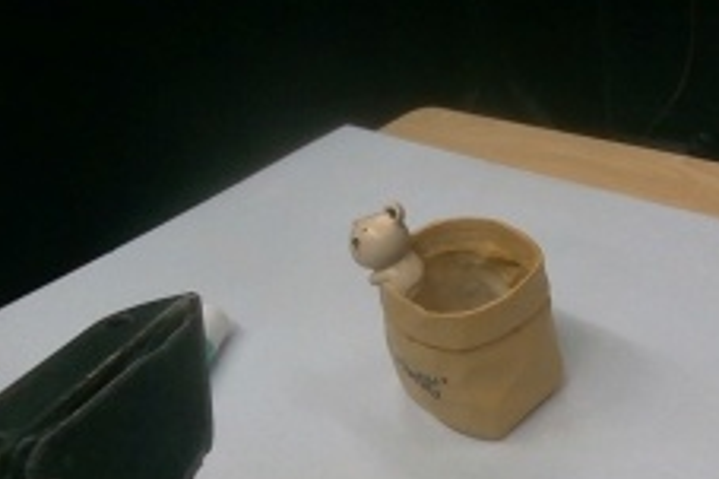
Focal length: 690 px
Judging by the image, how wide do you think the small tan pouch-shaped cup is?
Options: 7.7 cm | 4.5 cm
7.7 cm
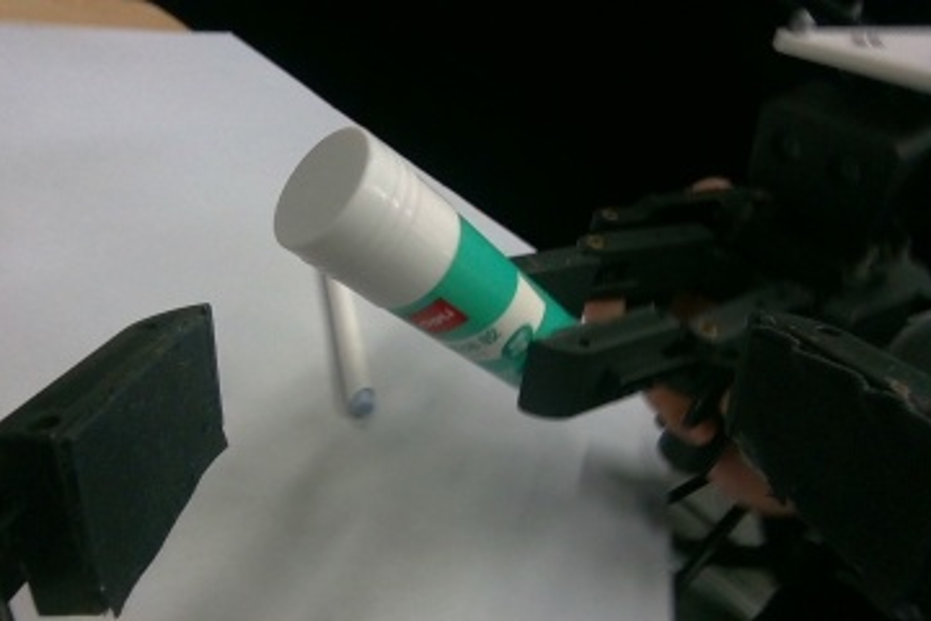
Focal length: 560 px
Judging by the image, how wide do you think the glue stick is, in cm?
2.3 cm
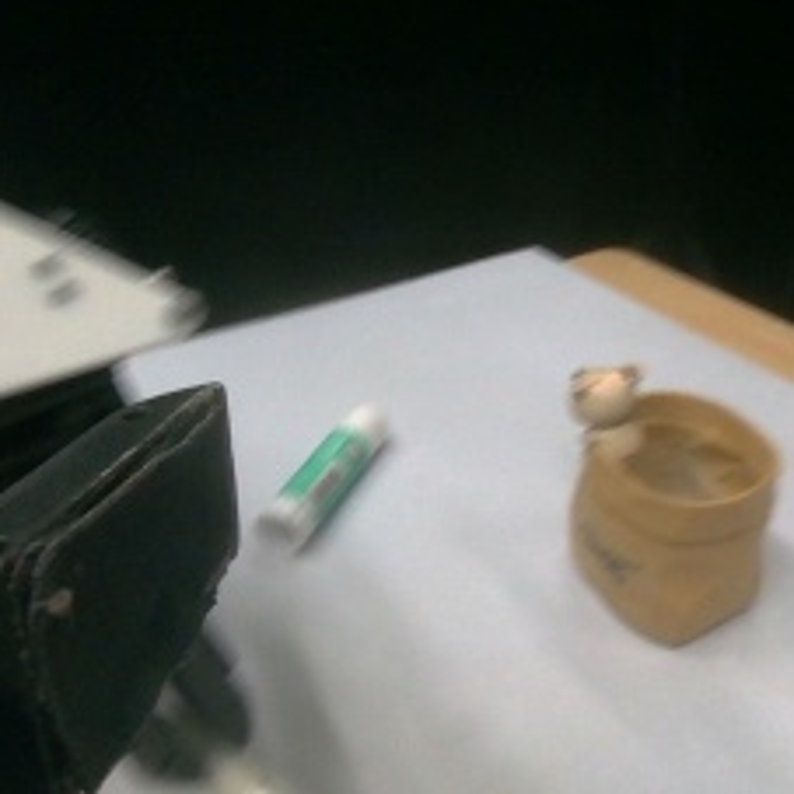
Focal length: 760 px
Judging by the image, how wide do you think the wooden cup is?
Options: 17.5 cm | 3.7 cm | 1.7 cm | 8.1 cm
8.1 cm
